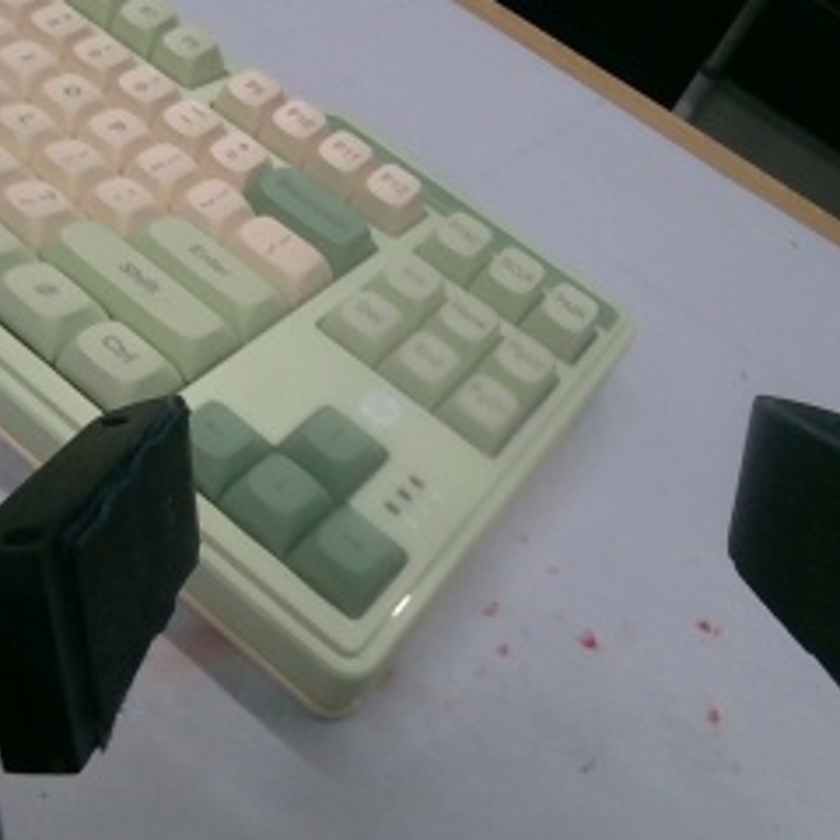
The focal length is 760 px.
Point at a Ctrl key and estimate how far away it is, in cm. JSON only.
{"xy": [120, 372], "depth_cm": 16.5}
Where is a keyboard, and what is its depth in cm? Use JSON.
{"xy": [113, 229], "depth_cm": 19.6}
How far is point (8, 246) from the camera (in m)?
0.177
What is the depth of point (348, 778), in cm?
15.6
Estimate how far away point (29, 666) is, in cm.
6.7
